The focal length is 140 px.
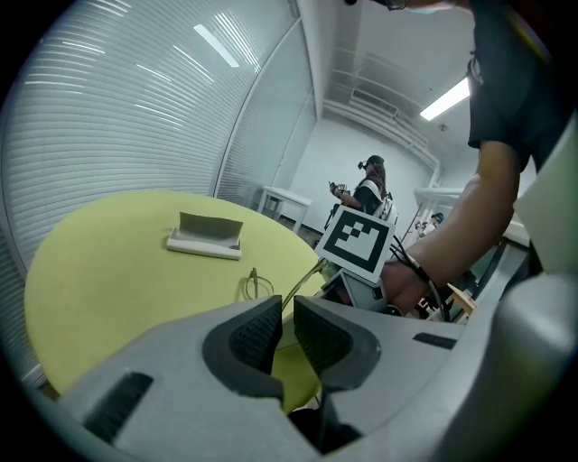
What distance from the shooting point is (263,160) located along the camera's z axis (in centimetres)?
136.4

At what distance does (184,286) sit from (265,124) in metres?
1.379

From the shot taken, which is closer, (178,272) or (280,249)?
(178,272)

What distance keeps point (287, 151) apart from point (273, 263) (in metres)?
1.975

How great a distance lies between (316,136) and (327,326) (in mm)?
3346

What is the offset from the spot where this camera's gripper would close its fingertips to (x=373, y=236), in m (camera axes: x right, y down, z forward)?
(0.073, -0.046, 0.008)

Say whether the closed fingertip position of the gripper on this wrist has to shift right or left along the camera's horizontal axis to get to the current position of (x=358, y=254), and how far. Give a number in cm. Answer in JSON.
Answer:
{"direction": "right", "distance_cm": 5.7}

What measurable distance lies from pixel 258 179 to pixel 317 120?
225.6 cm

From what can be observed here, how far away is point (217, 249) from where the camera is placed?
0.912 feet

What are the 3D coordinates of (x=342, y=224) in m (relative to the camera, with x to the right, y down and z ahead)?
(0.056, -0.005, 0.133)

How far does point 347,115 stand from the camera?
2200 millimetres

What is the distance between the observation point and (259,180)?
1.507m

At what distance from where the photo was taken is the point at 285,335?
0.423 feet

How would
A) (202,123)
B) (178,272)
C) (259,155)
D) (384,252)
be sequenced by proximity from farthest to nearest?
(259,155) > (202,123) > (178,272) > (384,252)

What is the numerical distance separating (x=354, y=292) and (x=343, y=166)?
3.160m

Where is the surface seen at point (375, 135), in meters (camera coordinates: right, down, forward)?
(1.933, -2.079, 2.371)

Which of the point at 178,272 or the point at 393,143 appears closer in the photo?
the point at 178,272

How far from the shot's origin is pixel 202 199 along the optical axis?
57.0 centimetres

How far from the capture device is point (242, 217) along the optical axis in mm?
568

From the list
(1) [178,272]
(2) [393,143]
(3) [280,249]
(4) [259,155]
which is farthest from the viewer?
(2) [393,143]

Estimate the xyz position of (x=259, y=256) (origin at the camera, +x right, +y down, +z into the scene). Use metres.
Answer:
(-0.075, 0.073, 0.352)

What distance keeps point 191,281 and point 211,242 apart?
0.137 metres

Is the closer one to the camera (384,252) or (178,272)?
(384,252)

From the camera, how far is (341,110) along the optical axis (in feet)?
7.014

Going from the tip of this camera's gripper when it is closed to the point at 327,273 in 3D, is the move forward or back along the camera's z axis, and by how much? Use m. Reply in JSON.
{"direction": "forward", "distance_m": 0.039}

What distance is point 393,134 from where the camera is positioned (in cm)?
205.4

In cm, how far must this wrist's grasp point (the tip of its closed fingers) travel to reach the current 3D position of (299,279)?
22.9
